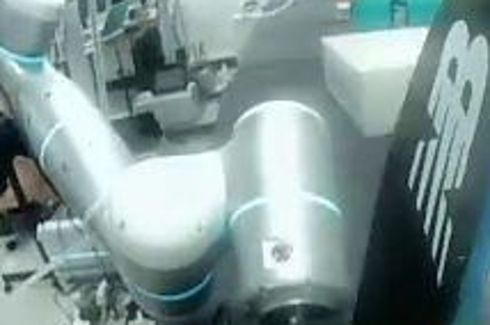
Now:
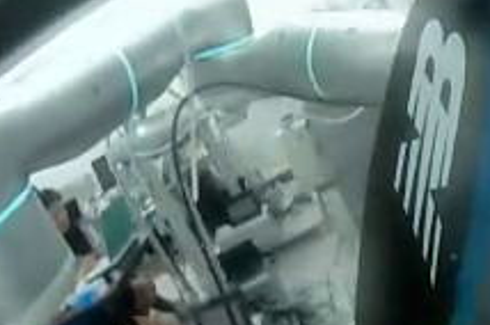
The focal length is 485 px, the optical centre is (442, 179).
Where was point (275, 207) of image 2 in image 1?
[206, 88]
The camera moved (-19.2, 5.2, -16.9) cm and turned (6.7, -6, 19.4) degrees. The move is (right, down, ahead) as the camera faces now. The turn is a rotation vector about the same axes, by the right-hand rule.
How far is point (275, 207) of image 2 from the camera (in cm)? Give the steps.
In image 1: (206, 88)
Lens distortion: too large to triangulate
Estimated depth ≈ 367.0 cm
